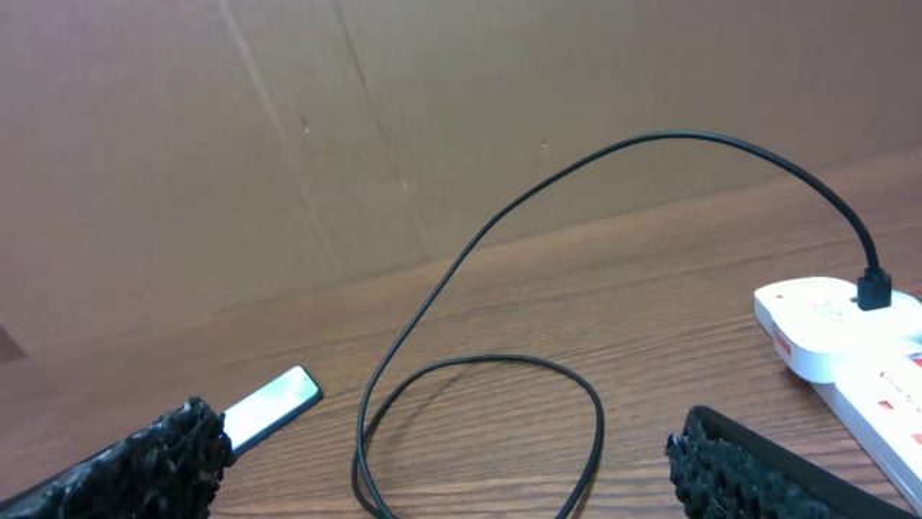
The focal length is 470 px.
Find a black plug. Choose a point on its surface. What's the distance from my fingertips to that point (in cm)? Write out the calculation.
Where the fingertips would meet: pixel (455, 429), depth ≈ 9.5 cm
Black plug: pixel (875, 283), depth ≈ 26.8 cm
Ahead = object depth − fingertip depth = 26.8 − 9.5 = 17.3 cm
Right of the fingertips ≈ 24.3 cm
Down from the fingertips ≈ -2.0 cm
Distance = √(ahead² + right² + down²) = √(17.3² + 24.3² + (-2.0)²) = 29.9 cm
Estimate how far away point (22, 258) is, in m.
0.788
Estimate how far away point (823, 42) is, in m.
0.489
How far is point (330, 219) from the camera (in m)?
0.668
